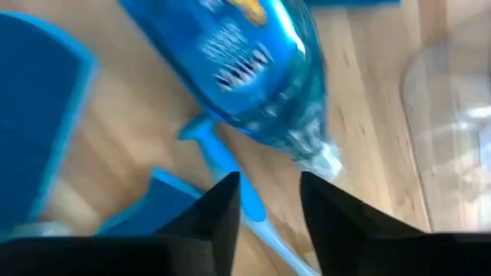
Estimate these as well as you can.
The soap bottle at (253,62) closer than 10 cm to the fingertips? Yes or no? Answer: yes
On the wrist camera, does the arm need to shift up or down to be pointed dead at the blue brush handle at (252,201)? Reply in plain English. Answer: Going by the hand-eye camera, the hand must shift toward the blue brush handle at (252,201) down.
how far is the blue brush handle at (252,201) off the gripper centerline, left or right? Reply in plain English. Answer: Taken left-right from the claw, the blue brush handle at (252,201) is located 1.0 cm to the left.
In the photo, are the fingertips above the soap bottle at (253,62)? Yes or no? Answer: No.
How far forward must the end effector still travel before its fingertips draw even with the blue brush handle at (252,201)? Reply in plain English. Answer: The axial distance from the jaws to the blue brush handle at (252,201) is 6.2 cm.
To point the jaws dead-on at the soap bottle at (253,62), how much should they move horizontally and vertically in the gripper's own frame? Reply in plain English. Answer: To center the soap bottle at (253,62) on the tool axis, the gripper moves 0.9 cm to the left and 4.9 cm up.
